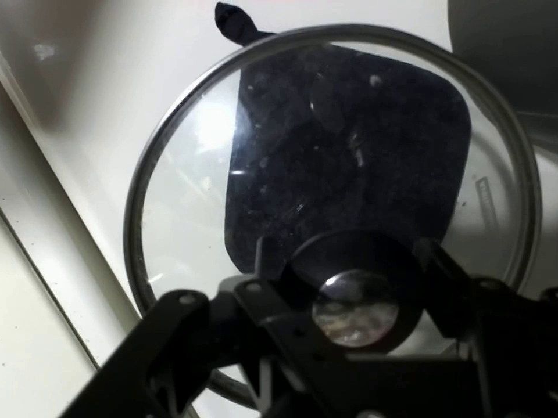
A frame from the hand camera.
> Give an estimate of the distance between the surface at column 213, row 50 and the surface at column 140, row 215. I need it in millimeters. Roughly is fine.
Just about 122 millimetres.
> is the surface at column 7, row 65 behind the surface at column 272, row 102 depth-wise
yes
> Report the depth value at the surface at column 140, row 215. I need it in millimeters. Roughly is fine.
Close to 190 millimetres.
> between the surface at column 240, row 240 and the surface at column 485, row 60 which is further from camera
Farther: the surface at column 485, row 60
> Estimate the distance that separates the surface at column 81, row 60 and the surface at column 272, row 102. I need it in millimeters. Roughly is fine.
Approximately 145 millimetres.
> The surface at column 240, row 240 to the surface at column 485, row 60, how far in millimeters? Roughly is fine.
Around 173 millimetres, point to point.
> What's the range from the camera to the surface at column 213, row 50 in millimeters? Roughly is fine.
It's about 257 millimetres away.
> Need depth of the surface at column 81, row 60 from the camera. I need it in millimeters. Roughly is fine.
251 millimetres or so.
